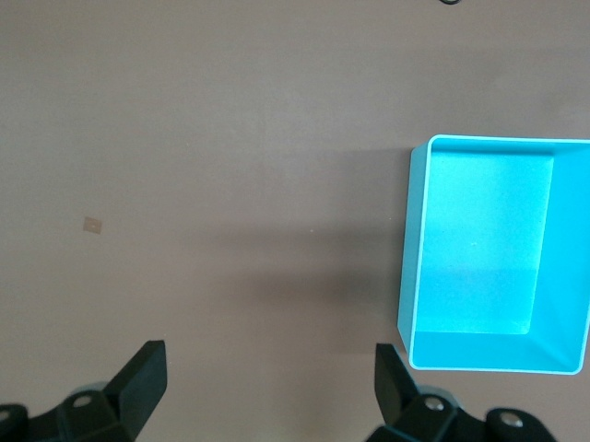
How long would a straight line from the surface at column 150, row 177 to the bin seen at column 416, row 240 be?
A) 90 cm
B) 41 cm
B)
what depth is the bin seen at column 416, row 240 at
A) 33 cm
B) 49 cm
B)
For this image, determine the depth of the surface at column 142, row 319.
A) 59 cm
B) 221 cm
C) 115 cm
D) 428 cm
A)
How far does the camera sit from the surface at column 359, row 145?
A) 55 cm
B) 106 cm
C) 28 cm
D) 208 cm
A)
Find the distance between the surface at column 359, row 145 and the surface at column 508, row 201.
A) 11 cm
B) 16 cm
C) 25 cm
C)
